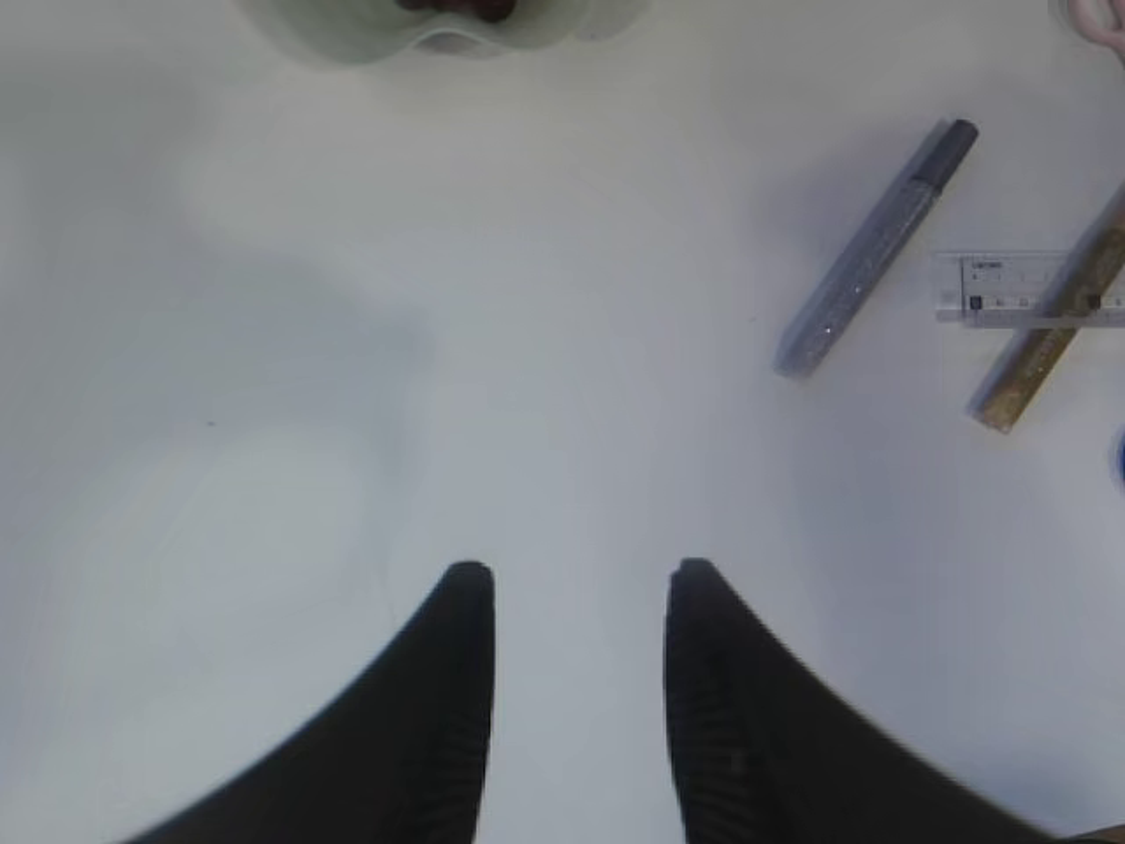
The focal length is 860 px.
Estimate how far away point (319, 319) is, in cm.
34.9
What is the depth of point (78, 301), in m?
0.344
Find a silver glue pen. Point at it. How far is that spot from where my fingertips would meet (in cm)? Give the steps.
Where the fingertips would meet: at (580, 621), depth ≈ 12.0 cm
Silver glue pen: at (837, 299), depth ≈ 35.5 cm
Ahead = object depth - fingertip depth = 35.5 - 12.0 = 23.5 cm
Right of the fingertips ≈ 11.0 cm
Down from the fingertips ≈ -7.0 cm
Distance = sqrt(ahead^2 + right^2 + down^2) = sqrt(23.5^2 + 11.0^2 + (-7.0)^2) = 26.9 cm
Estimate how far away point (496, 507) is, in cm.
34.6
